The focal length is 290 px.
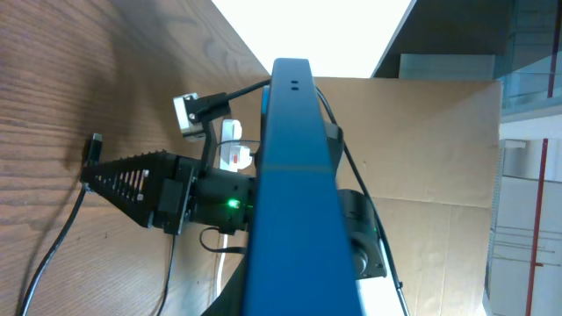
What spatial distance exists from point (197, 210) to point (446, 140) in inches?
35.08

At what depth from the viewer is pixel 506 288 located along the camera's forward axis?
2.658 m

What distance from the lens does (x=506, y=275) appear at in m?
2.658

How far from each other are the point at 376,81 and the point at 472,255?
64.3cm

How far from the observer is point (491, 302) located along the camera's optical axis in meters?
2.693

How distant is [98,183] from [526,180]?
3390mm

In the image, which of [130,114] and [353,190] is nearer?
[353,190]

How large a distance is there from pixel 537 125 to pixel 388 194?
92.66 inches

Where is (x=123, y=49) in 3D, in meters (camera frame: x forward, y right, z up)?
(0.317, -0.179, 0.122)

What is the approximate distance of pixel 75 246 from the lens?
0.276m

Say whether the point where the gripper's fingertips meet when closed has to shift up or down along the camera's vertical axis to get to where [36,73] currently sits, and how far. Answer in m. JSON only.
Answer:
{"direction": "up", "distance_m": 0.102}

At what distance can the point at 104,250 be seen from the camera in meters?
0.314

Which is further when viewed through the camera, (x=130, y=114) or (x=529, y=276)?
(x=529, y=276)

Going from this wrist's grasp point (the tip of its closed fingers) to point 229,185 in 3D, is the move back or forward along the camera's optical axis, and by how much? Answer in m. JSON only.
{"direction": "forward", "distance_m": 0.174}

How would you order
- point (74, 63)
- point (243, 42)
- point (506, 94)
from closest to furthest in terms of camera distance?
1. point (74, 63)
2. point (243, 42)
3. point (506, 94)

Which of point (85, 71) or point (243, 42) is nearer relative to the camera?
point (85, 71)

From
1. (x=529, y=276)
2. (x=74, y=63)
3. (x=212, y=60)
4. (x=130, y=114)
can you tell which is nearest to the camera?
(x=74, y=63)

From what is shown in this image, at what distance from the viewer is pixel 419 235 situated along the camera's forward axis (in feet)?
3.054

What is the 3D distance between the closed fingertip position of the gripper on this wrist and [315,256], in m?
0.049

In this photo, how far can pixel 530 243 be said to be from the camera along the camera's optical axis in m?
2.605

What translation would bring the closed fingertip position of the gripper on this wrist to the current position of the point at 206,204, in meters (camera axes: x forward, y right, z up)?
(0.167, -0.070, -0.008)

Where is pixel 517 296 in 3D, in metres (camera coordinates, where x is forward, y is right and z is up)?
(2.634, 2.183, -1.288)

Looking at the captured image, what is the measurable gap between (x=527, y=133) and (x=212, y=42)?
3158 millimetres

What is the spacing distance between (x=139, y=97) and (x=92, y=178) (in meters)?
0.132

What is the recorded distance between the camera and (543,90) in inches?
97.18

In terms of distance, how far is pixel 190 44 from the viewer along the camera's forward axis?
0.463 metres

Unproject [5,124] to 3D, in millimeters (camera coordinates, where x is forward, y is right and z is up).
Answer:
(208, -205, 25)
